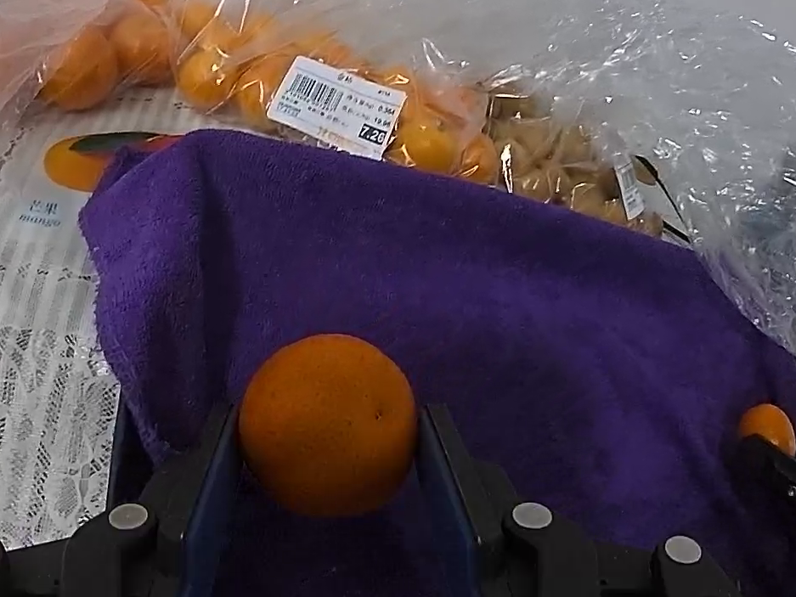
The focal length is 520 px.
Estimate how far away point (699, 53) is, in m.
0.23
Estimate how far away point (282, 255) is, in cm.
18.0
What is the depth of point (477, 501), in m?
0.08
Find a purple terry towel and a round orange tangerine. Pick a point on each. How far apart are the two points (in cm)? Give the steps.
Purple terry towel: pixel (505, 289), depth ≈ 21.2 cm
Round orange tangerine: pixel (327, 426), depth ≈ 10.5 cm
Offset across the image ≈ 8.0 cm
Depth offset = 21.2 - 10.5 = 10.7 cm
Straight-line distance = √(offset across the image² + depth offset²) = √(8.0² + 10.7²) = 13.4 cm
